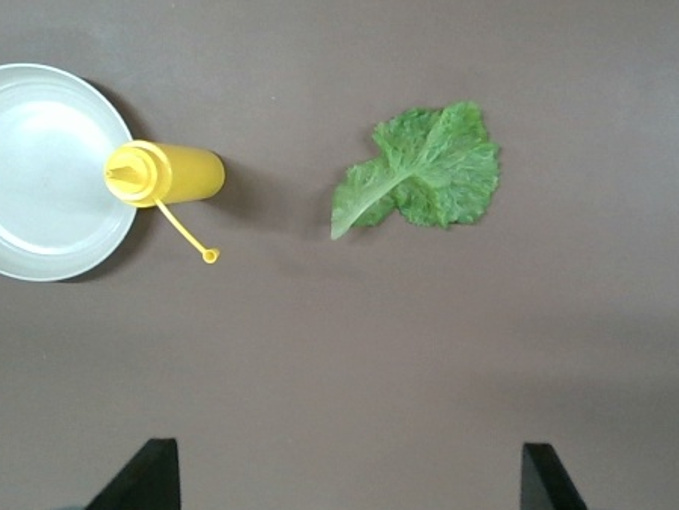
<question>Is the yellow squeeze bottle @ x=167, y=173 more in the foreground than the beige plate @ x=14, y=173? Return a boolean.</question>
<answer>True</answer>
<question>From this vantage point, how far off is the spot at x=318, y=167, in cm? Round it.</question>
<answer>56 cm.</answer>
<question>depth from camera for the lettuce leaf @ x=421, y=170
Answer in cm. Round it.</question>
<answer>52 cm.</answer>
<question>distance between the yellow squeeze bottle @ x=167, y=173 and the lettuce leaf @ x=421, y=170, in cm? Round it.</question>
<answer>22 cm.</answer>
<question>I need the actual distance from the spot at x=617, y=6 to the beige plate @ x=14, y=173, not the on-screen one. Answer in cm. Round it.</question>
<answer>58 cm.</answer>
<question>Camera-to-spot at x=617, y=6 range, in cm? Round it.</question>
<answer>50 cm.</answer>
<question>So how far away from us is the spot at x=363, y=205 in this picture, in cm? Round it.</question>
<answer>53 cm.</answer>
